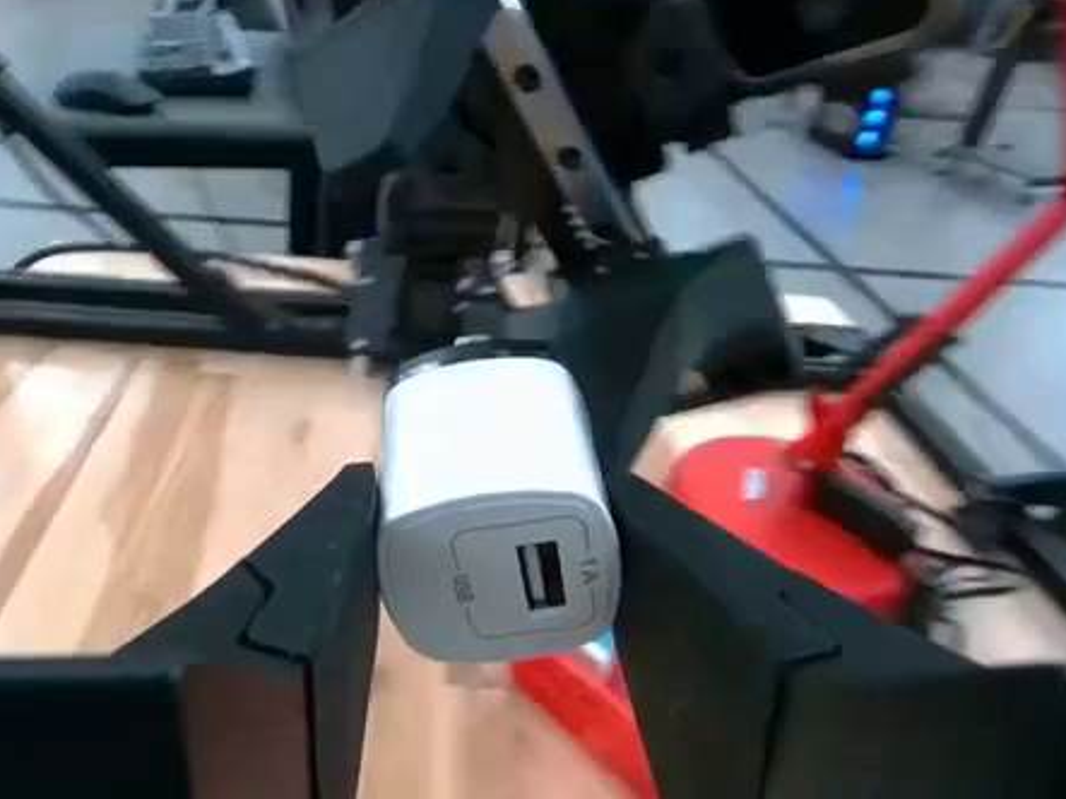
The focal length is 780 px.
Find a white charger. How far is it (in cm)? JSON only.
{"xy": [496, 542], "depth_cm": 8.8}
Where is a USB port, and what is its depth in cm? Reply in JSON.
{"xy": [540, 559], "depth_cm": 8.8}
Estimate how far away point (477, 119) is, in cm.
17.9
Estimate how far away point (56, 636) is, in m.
0.38
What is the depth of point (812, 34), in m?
0.16
